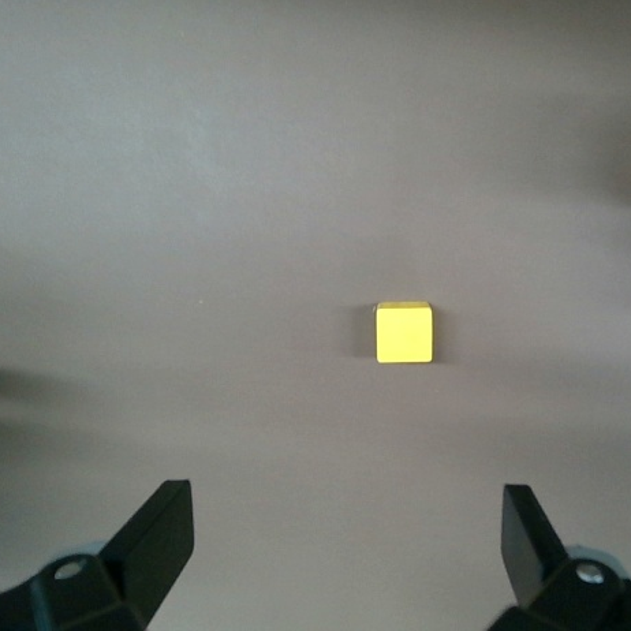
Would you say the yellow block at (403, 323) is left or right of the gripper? right
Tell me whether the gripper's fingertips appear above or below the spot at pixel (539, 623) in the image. above
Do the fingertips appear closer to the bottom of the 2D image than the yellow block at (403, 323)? yes
